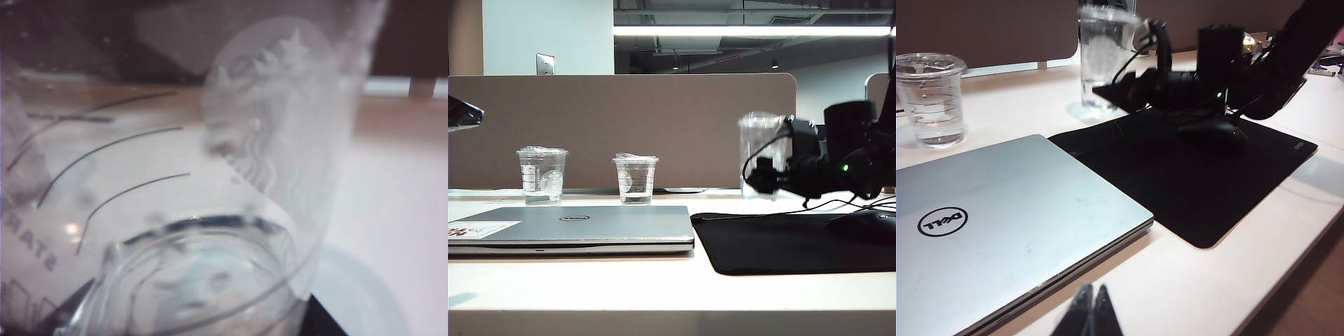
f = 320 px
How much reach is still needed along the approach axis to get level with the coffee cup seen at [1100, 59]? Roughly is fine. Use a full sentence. In the gripper's forward direction, the gap from the tips to the coffee cup seen at [1100, 59] measures 0.44 m.
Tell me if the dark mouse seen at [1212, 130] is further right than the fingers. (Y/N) Y
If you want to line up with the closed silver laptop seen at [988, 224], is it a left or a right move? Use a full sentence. From the hand's current position, the closed silver laptop seen at [988, 224] is to the left.
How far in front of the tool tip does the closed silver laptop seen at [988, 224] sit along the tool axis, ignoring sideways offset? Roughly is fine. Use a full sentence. The forward distance from the fingertips along the approach axis to the closed silver laptop seen at [988, 224] is 0.16 m.
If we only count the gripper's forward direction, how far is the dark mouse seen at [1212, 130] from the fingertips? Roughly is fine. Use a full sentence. The approach depth from the fingertips to the dark mouse seen at [1212, 130] is about 0.40 m.
